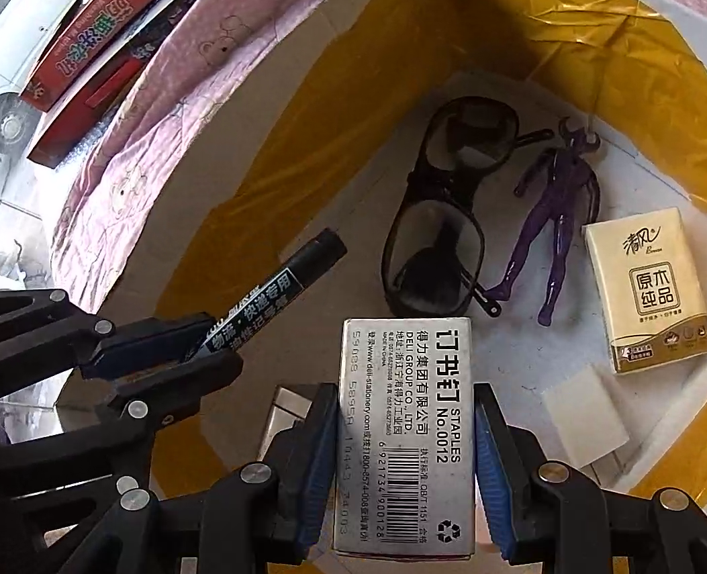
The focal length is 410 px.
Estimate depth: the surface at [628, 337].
The camera is separated from the surface at [628, 337] by 15.2 centimetres.

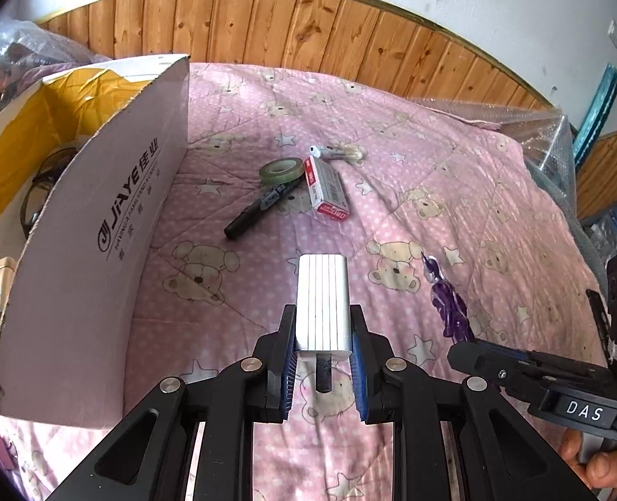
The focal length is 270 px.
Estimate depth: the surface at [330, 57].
The camera is separated from the surface at [330, 57] by 49.1 centimetres.

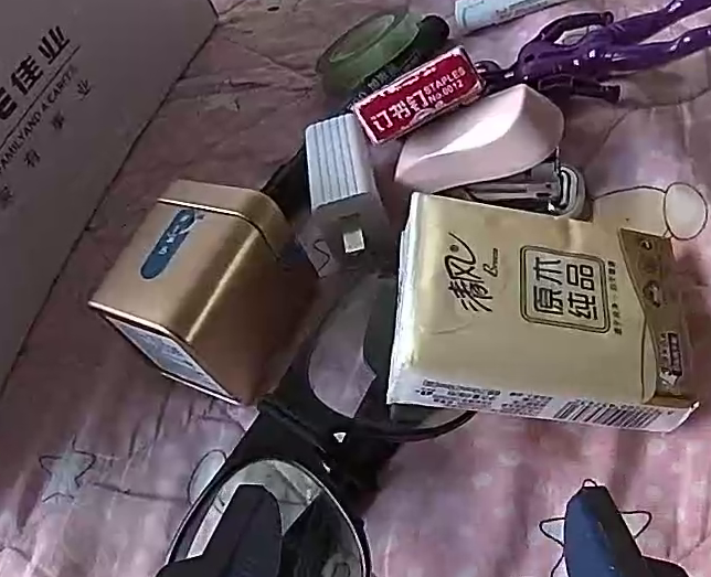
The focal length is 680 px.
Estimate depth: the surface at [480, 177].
The camera is separated from the surface at [480, 177] by 20.1 centimetres.

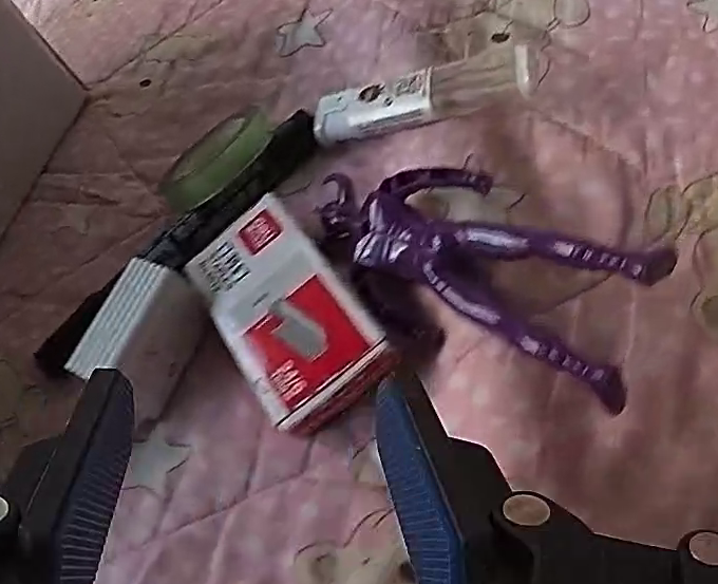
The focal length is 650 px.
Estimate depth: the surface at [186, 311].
The camera is separated from the surface at [186, 311] by 19.3 centimetres.

